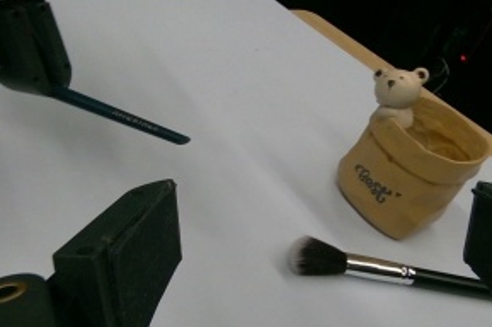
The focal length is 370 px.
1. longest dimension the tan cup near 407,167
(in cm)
10.0 cm.
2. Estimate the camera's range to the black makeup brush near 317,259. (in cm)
21.7 cm.
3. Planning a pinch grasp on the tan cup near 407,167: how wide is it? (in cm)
7.1 cm.
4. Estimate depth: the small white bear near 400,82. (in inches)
8.7 in.
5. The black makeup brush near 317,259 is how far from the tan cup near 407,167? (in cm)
7.9 cm.
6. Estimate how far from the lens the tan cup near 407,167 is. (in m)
0.228 m.
